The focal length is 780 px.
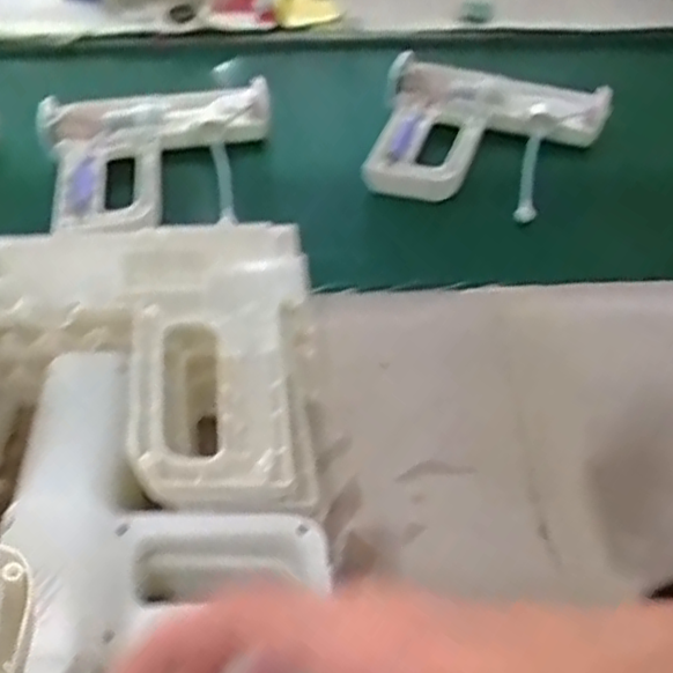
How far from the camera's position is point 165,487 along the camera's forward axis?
41.8 centimetres

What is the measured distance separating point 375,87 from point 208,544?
2.165 feet

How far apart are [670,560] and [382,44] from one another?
66.8 cm

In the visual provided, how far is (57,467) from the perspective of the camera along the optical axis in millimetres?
439

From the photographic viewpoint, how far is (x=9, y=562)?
0.313 meters

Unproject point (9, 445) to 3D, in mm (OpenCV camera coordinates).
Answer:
(-222, 74, 529)

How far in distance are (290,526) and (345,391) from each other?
17.1 centimetres

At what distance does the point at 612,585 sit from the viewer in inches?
19.26

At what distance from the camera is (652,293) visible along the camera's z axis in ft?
2.072

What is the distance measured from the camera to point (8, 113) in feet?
2.966

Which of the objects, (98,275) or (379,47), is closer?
(98,275)

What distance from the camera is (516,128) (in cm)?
77.5

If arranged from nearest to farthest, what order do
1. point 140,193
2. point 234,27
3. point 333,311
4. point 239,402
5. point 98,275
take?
1. point 239,402
2. point 98,275
3. point 333,311
4. point 140,193
5. point 234,27

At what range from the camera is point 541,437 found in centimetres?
54.8

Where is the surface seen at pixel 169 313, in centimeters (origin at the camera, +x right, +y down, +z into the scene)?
(-10.3, -1.4, 48.0)

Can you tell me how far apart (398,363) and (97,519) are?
0.819ft

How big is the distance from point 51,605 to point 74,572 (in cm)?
2.2

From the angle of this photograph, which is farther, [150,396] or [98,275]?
[98,275]

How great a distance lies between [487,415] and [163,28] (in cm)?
60.2

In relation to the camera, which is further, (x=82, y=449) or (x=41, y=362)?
(x=41, y=362)

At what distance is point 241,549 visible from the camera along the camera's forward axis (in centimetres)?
43.2

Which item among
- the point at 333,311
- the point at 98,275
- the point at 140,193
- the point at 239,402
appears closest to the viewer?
the point at 239,402

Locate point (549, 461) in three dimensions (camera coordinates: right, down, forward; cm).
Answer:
(14.8, 8.7, 53.8)
